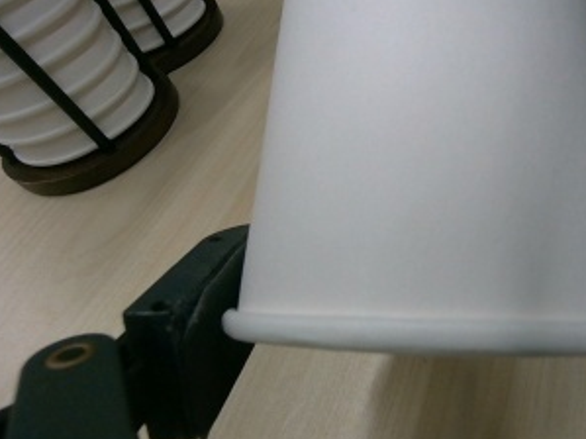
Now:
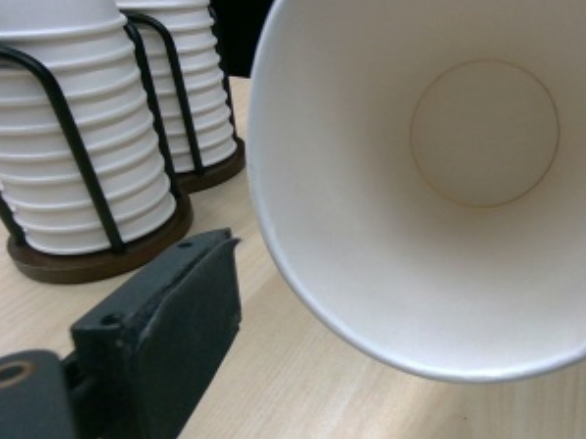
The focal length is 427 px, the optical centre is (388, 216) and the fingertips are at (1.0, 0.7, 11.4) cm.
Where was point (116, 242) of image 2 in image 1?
[102, 140]
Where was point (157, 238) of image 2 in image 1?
[144, 127]
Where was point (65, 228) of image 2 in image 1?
[45, 135]
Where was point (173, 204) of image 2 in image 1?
[150, 87]
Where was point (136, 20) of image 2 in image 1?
out of view
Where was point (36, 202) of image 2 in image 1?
[2, 114]
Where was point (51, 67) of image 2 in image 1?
out of view
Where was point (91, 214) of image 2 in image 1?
[62, 117]
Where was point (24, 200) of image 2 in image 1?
out of view
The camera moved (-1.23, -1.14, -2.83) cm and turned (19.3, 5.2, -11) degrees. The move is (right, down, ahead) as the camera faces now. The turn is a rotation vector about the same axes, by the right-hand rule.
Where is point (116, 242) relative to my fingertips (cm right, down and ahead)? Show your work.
Same point in image 1: (102, 140)
Lens distortion: small
With the camera's turn undone = (102, 140) rotated by (-19.3, -5.2, 11) degrees = (58, 225)
Shift in x = 58 - 116 = -58 px
Pixels from centre = 58 - 388 = -330 px
Depth = (focal length × move right - pixels from centre × move ahead) / shift = (427 × (-1.23) - (-330) × (-2.83)) / (-58) = (-525.21 - 933.9) / (-58) = -1459.11 / (-58) = 25.2 cm
Right of the camera ≈ -16.2 cm
Down from the camera ≈ 1.5 cm
Offset = (right, down, depth) - fingertips = (-16.2, 1.5, 25.2) - (1.0, 0.7, 11.4) = (-17.2, 0.8, 13.8) cm
Between the fingers? no
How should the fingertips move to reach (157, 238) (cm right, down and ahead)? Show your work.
Same point in image 1: (144, 127)
Lens distortion: small
With the camera's turn undone = (144, 127) rotated by (-19.3, -5.2, 11) degrees = (107, 221)
Shift in x = 107 - 157 = -50 px
Pixels from centre = 107 - 388 = -281 px
Depth = (focal length × move right - pixels from centre × move ahead) / shift = (427 × (-1.23) - (-281) × (-2.83)) / (-50) = (-525.21 - 795.23) / (-50) = -1320.44 / (-50) = 26.4 cm
Right of the camera = (x - centre x) × depth / focal length = (157 - 388) × 26.4 / 427 = -14.3 cm
Down from the camera = (y - centre y) × depth / focal length = (238 - 216) × 26.4 / 427 = 1.4 cm
Offset = (right, down, depth) - fingertips = (-14.3, 1.4, 26.4) - (1.0, 0.7, 11.4) = (-15.3, 0.7, 15.0) cm
Between the fingers? no
